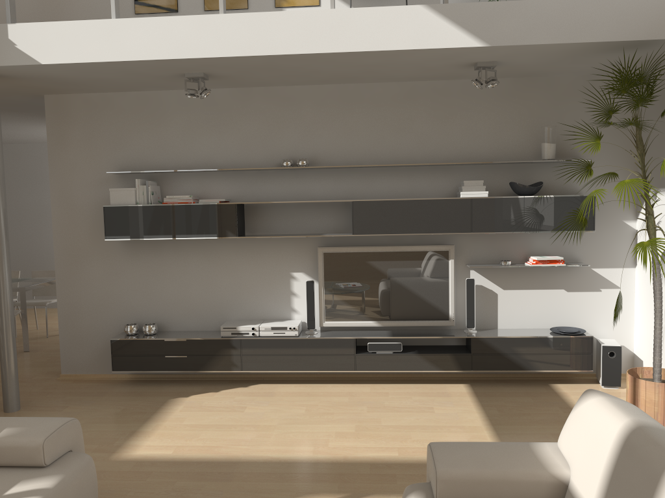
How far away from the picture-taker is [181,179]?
5.33m

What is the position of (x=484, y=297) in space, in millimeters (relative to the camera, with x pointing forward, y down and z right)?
(5230, 439, 1377)

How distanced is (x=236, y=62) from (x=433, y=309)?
2682mm

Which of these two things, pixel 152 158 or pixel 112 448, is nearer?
pixel 112 448

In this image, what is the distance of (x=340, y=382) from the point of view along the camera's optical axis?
5.27m

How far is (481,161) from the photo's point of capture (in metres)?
5.13

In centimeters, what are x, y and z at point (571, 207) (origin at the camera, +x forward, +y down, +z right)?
(482, -35, 200)

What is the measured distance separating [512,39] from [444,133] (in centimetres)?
125

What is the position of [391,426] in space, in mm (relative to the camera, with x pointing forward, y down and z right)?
(4213, 1299, 435)

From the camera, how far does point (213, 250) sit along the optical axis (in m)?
5.37

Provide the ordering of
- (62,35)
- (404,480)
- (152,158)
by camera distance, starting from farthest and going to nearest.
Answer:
(152,158) > (62,35) > (404,480)

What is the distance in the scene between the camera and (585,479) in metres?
2.10

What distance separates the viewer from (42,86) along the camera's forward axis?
4987mm

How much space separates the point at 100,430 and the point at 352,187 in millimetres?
2860

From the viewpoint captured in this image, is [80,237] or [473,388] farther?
[80,237]

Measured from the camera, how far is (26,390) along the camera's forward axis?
5245 mm

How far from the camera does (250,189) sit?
529cm

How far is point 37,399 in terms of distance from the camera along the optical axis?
4988 millimetres

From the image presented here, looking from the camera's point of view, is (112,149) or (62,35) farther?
(112,149)

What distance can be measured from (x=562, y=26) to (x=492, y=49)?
0.47 meters

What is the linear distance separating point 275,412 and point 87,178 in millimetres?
2816

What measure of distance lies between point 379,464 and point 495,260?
7.68ft

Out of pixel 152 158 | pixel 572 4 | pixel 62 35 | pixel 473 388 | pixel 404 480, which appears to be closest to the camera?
pixel 404 480
